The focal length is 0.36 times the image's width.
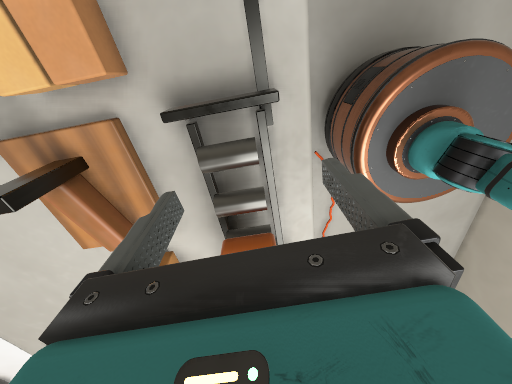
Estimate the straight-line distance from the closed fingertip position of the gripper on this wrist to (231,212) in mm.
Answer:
203

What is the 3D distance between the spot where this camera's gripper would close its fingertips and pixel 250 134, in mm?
235

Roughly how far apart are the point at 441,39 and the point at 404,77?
61.6cm

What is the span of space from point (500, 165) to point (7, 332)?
61.73 inches

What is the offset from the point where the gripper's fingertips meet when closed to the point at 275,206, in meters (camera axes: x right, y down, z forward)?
(0.047, 0.035, 0.275)

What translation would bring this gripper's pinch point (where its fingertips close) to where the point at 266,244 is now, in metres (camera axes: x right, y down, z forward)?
(0.024, 0.095, 0.192)

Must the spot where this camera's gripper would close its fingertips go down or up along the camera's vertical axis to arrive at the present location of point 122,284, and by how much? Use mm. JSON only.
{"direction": "down", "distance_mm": 34}

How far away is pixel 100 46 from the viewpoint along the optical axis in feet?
0.848

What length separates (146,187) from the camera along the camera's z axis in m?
0.389

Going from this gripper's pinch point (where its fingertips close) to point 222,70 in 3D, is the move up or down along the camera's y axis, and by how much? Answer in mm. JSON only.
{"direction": "up", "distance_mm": 187}

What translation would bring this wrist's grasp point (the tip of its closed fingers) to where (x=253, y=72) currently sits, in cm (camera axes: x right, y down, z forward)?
(0.1, -18.5, 16.2)

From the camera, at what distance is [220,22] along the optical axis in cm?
28.3

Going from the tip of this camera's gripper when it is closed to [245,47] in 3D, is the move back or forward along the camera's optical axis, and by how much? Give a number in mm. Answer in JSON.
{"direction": "forward", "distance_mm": 146}

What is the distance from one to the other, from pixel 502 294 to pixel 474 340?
2276 millimetres

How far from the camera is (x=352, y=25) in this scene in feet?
2.954

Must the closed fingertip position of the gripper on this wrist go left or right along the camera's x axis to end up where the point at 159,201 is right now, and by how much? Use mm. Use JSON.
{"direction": "left", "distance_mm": 62}

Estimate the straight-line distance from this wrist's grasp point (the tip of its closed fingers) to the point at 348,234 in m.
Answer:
0.098

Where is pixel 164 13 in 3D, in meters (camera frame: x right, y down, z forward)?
(-0.127, -0.247, 0.276)

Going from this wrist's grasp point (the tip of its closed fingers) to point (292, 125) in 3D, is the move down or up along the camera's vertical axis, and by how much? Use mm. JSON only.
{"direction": "up", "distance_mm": 116}

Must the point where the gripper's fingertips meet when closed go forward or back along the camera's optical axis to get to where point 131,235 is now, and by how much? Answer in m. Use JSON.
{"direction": "back", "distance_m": 0.041}
